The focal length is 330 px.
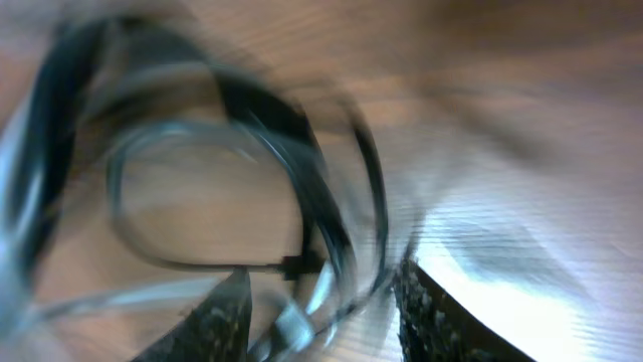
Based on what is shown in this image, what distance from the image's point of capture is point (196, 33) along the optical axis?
0.922ft

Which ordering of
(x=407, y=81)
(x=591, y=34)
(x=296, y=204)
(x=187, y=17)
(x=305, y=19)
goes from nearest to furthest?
(x=591, y=34), (x=407, y=81), (x=305, y=19), (x=296, y=204), (x=187, y=17)

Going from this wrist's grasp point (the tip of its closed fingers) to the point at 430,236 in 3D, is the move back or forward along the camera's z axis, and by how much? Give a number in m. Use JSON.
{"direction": "forward", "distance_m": 0.112}

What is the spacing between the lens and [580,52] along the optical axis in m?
0.151

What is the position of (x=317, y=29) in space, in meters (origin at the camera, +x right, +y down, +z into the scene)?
(0.000, -0.101, 0.220)

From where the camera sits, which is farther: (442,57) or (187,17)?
(187,17)

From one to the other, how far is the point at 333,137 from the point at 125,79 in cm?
24.6

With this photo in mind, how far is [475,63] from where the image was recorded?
17.5cm

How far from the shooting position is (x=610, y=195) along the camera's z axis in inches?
6.13

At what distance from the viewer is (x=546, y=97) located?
161mm

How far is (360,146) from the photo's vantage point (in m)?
0.220

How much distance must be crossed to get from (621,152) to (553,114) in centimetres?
3.3

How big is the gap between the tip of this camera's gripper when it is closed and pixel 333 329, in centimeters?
19.1

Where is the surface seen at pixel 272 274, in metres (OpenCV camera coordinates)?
(-0.040, 0.083, 0.287)

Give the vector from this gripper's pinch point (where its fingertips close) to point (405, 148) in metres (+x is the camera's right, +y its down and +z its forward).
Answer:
(0.054, -0.054, 0.109)

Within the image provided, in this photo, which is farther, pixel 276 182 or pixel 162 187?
pixel 162 187

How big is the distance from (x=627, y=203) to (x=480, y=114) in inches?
3.09

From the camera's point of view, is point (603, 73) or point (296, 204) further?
point (296, 204)

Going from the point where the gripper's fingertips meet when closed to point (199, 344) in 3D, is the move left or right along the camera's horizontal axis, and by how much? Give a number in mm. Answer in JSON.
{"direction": "left", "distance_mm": 22}

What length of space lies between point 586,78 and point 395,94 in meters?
0.093

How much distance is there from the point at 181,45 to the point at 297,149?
15.2cm

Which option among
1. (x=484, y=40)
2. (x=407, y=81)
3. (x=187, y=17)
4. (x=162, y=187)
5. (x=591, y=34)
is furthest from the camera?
(x=162, y=187)

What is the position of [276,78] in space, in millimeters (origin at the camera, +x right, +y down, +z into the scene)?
(-32, -76, 245)

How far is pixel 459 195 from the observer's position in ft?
0.631

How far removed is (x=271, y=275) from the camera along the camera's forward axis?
28.8 cm

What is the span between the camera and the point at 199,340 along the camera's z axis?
0.202ft

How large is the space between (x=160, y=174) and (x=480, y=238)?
29.8 cm
